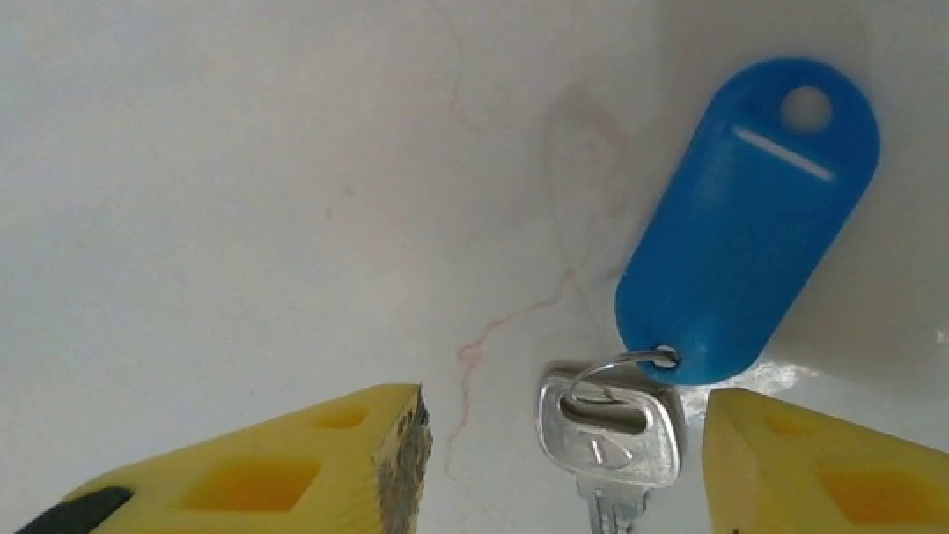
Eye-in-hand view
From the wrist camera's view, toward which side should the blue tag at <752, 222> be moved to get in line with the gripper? Left.
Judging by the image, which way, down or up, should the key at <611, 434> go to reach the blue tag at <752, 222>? Up.
